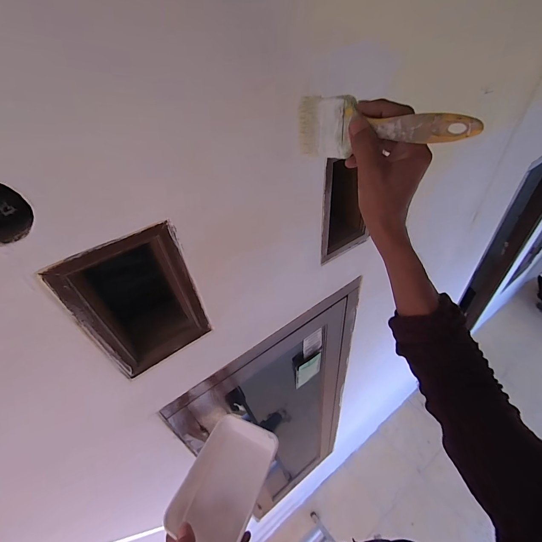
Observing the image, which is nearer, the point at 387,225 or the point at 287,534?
the point at 387,225

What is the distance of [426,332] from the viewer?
0.346 m

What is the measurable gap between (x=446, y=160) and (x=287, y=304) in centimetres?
105.2

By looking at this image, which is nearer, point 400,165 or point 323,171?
point 400,165

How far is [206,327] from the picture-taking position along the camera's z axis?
53.6cm

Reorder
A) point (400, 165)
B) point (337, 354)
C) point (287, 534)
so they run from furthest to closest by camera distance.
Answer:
point (287, 534), point (337, 354), point (400, 165)

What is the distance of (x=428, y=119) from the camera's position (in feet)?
0.819

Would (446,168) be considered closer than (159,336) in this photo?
No

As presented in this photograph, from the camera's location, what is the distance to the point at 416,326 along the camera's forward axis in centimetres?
35.3

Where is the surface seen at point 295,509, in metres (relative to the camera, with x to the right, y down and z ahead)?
(0.171, 1.696, 2.061)

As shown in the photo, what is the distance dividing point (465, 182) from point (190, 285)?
47.87 inches

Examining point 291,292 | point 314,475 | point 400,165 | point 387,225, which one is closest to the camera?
point 400,165

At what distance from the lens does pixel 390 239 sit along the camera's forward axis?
321 millimetres

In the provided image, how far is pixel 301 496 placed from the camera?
2083 millimetres

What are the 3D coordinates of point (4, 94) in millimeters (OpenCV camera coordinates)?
(-374, -247, 407)

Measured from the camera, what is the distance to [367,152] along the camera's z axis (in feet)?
0.954

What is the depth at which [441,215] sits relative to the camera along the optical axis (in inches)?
56.84

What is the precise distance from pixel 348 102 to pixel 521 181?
1.396 m

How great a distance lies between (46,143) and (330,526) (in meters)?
2.704

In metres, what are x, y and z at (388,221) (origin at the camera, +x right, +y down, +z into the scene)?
(0.126, -0.053, 0.311)

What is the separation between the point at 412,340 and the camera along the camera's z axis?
0.362 metres

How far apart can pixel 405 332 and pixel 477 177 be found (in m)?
1.050

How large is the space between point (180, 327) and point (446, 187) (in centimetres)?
131.9
